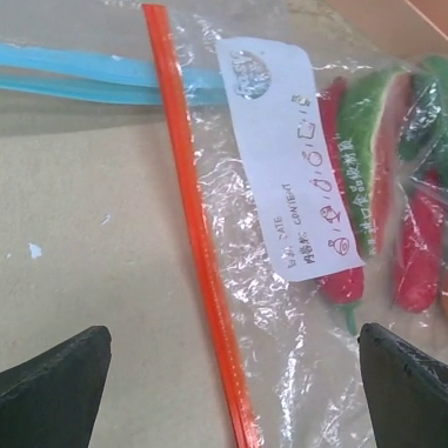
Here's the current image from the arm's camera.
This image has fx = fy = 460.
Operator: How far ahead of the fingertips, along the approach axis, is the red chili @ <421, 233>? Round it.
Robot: 14 cm
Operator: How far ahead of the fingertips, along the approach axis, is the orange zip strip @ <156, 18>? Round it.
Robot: 17 cm
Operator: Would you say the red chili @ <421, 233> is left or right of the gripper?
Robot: right
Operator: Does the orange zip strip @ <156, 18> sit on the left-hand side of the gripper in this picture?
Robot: yes
